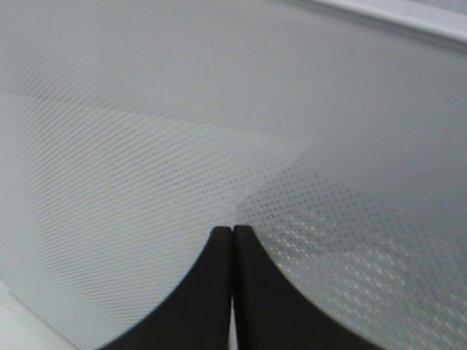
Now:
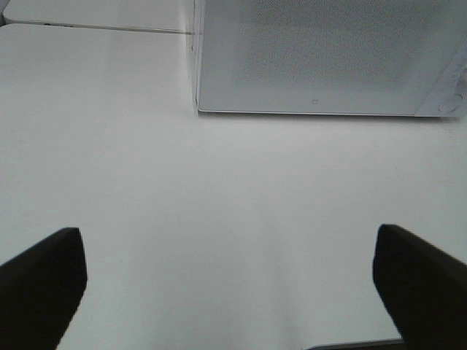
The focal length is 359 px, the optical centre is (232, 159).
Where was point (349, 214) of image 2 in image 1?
out of view
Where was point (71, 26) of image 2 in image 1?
out of view
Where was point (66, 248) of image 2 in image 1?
on the gripper
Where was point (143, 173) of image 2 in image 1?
out of view
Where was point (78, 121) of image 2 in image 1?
out of view
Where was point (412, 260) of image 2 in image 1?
on the gripper
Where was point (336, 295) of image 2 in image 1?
out of view
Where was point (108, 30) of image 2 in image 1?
out of view
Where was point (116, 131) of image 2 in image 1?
out of view
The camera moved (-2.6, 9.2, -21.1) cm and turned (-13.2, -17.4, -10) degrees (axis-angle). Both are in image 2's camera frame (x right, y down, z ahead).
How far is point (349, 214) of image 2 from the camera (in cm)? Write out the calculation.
Same point in image 1: out of view, so can't triangulate
Estimated depth ≈ 43.8 cm
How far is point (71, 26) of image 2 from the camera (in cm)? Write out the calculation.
Same point in image 1: out of view, so can't triangulate
Estimated depth ≈ 66.0 cm
